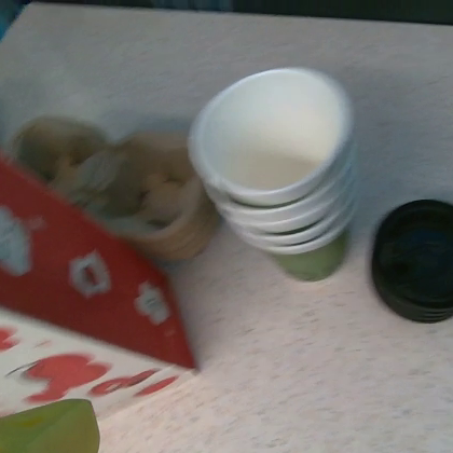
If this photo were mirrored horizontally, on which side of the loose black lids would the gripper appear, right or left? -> right
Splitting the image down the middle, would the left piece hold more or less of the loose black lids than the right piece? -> less
